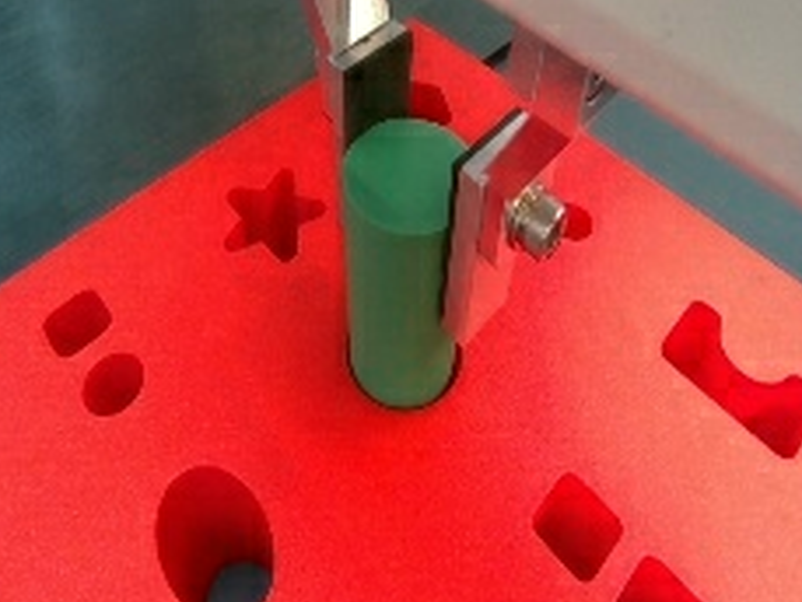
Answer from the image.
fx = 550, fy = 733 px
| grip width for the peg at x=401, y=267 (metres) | 0.024 |
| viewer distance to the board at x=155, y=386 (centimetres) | 16.3 |
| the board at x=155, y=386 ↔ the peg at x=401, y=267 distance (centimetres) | 8.4 |
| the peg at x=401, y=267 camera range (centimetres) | 12.6 |
